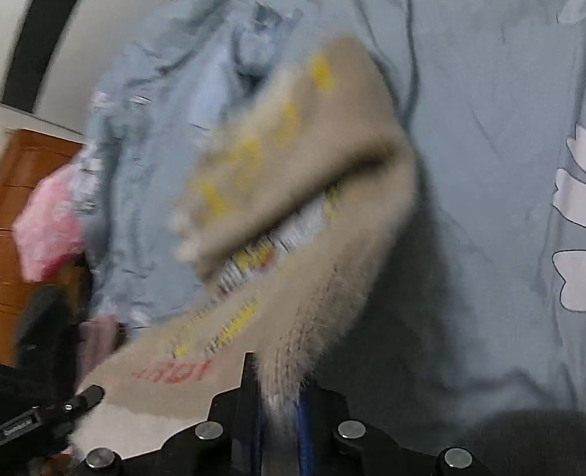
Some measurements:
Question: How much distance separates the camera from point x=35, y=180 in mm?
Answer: 1409 mm, roughly.

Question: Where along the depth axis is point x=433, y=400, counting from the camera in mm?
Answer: Somewhere near 201 mm.

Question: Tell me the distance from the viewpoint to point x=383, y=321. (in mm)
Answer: Its depth is about 249 mm.

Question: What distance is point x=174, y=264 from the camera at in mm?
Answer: Depth: 549 mm.

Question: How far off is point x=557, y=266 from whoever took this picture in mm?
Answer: 169 mm, roughly.

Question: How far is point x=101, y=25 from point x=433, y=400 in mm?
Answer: Close to 1988 mm.

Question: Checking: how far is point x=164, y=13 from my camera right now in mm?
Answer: It's roughly 816 mm from the lens.

